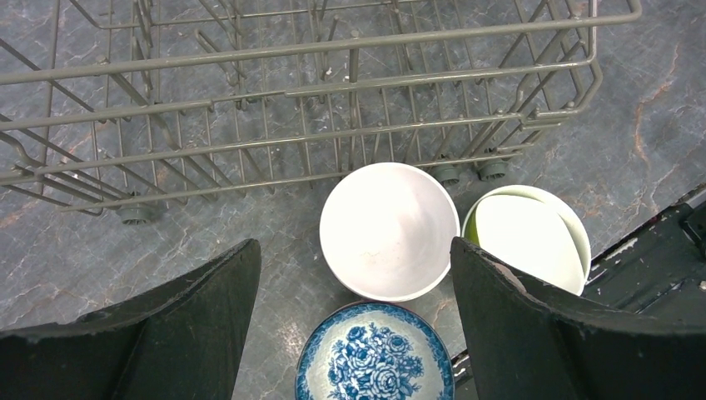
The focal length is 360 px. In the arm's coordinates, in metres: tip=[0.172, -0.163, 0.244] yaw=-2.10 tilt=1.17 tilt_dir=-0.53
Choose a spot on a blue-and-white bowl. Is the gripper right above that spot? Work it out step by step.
Blue-and-white bowl: at (374, 354)
Where the gripper would land: (355, 275)
Error right in the image ≈ 0.016 m
Error up in the image ≈ -0.063 m
Image right, in the arm's axes = (cos(yaw), sin(yaw)) = (cos(-2.10), sin(-2.10)) = (-0.505, -0.863)
Image up, in the arm's axes = (-sin(yaw), cos(yaw)) = (0.863, -0.505)
Move = error right × image right + error up × image up = 0.016 × (-0.505, -0.863) + (-0.063) × (0.863, -0.505) = (-0.062, 0.018) m
New position = tip + move = (0.172, -0.163) + (-0.062, 0.018) = (0.110, -0.145) m
Distance to move = √((-0.062)² + 0.018²) = 0.065 m
Lined up (within 0.02 m)? 0.065 ≥ 0.02, so no
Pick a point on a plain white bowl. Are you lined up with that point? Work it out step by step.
Plain white bowl: at (388, 227)
Where the gripper would land: (355, 275)
Error right in the image ≈ 0.030 m
Error up in the image ≈ 0.046 m
Image right, in the arm's axes = (cos(yaw), sin(yaw)) = (cos(-2.10), sin(-2.10)) = (-0.505, -0.863)
Image up, in the arm's axes = (-sin(yaw), cos(yaw)) = (0.863, -0.505)
Move = error right × image right + error up × image up = 0.030 × (-0.505, -0.863) + 0.046 × (0.863, -0.505) = (0.025, -0.049) m
New position = tip + move = (0.172, -0.163) + (0.025, -0.049) = (0.197, -0.212) m
Distance to move = √(0.025² + (-0.049)²) = 0.055 m
Lined up (within 0.02 m)? 0.055 ≥ 0.02, so no
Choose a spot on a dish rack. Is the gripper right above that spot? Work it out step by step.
Dish rack: at (162, 110)
Where the gripper would land: (355, 275)
Error right in the image ≈ -0.110 m
Error up in the image ≈ 0.084 m
Image right, in the arm's axes = (cos(yaw), sin(yaw)) = (cos(-2.10), sin(-2.10)) = (-0.505, -0.863)
Image up, in the arm's axes = (-sin(yaw), cos(yaw)) = (0.863, -0.505)
Move = error right × image right + error up × image up = -0.110 × (-0.505, -0.863) + 0.084 × (0.863, -0.505) = (0.128, 0.053) m
New position = tip + move = (0.172, -0.163) + (0.128, 0.053) = (0.300, -0.110) m
Distance to move = √(0.128² + 0.053²) = 0.139 m
Lined up (within 0.02 m)? 0.139 ≥ 0.02, so no
